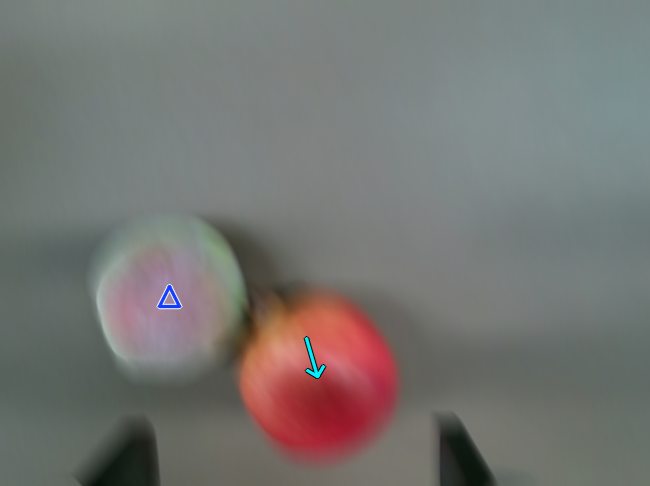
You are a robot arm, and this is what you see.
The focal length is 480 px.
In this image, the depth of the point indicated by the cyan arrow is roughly 21.9 centimeters.
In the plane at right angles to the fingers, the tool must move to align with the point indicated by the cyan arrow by 0.6 centimeters right and 0.0 centimeters up.
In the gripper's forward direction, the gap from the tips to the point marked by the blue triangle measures 6.0 centimeters.
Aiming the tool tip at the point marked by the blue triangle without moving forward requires 6.1 centimeters left and 3.7 centimeters up.
